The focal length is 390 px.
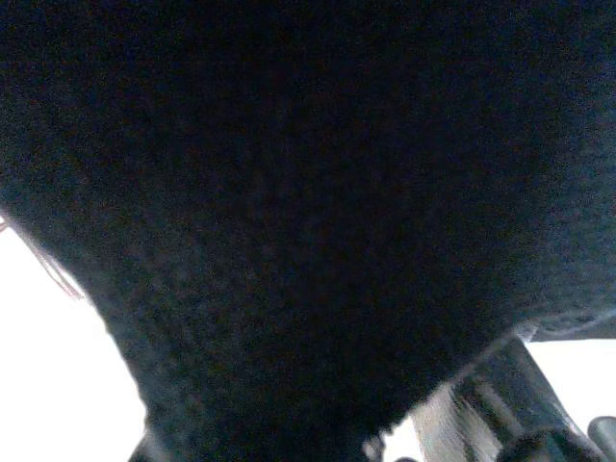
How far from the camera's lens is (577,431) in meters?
0.06
